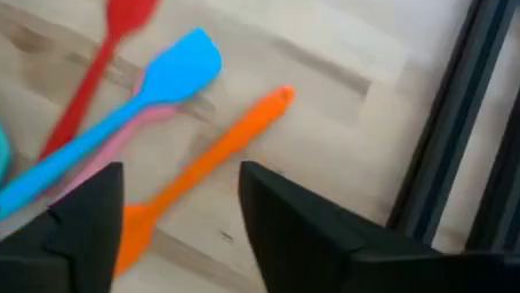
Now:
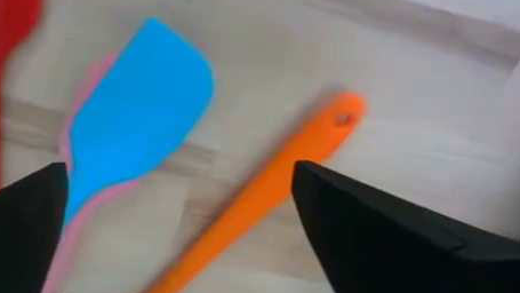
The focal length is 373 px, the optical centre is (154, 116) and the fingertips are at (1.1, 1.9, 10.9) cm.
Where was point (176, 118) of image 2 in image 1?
[200, 80]
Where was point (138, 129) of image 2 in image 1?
[180, 81]
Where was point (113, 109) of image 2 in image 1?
[169, 68]
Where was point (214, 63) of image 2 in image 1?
[223, 60]
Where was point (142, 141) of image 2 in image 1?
[180, 87]
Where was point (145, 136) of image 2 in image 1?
[182, 85]
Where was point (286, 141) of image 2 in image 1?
[253, 107]
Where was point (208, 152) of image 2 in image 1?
[212, 108]
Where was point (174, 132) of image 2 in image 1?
[196, 83]
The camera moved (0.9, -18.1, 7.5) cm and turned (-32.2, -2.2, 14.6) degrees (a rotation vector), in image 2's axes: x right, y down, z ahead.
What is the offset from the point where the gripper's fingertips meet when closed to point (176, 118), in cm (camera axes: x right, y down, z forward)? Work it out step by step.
In image 1: (200, 80)
Lens distortion: small
With the camera's turn undone = (200, 80) rotated by (32.2, 2.2, -14.6) degrees = (184, -188)
Shift in y = -188 - 118 = -306 px
Pixels from centre = -188 - 116 = -304 px
Depth = (focal length × move down - pixels from centre × move ahead) / shift = (373 × (-18.1) - (-304) × 7.5) / (-306) = (-6751.3 - (-2280)) / (-306) = -4471.3 / (-306) = 14.6 cm
Right of the camera = (x - centre x) × depth / focal length = (176 - 154) × 14.6 / 373 = 0.9 cm
Down from the camera = (y - centre y) × depth / focal length = (118 - 116) × 14.6 / 373 = 0.1 cm
Offset = (right, down, depth) - fingertips = (0.9, 0.1, 14.6) - (1.1, 1.9, 10.9) = (-0.2, -1.8, 3.7) cm
Between the fingers? no
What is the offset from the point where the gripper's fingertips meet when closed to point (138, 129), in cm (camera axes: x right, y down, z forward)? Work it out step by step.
In image 1: (180, 81)
Lens distortion: small
With the camera's turn undone = (180, 81) rotated by (32.2, 2.2, -14.6) degrees = (159, -179)
Shift in y = -179 - 129 = -308 px
Pixels from centre = -179 - 116 = -295 px
Depth = (focal length × move down - pixels from centre × move ahead) / shift = (373 × (-18.1) - (-295) × 7.5) / (-308) = (-6751.3 - (-2212.5)) / (-308) = -4538.8 / (-308) = 14.7 cm
Right of the camera = (x - centre x) × depth / focal length = (138 - 154) × 14.7 / 373 = -0.6 cm
Down from the camera = (y - centre y) × depth / focal length = (129 - 116) × 14.7 / 373 = 0.5 cm
Offset = (right, down, depth) - fingertips = (-0.6, 0.5, 14.7) - (1.1, 1.9, 10.9) = (-1.7, -1.4, 3.8) cm
Between the fingers? no
